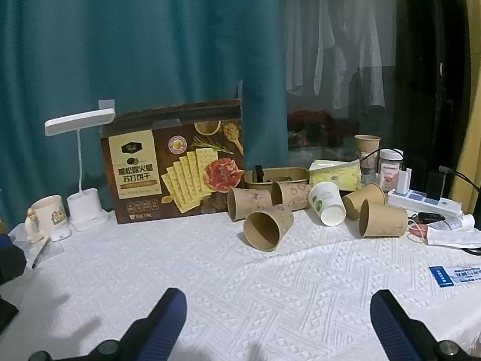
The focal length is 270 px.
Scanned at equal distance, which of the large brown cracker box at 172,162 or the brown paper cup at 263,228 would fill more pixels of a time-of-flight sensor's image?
the large brown cracker box

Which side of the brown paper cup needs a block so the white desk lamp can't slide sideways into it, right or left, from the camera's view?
left

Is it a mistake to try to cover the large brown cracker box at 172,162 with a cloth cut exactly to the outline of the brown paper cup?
yes

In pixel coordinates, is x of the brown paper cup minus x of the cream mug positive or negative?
positive

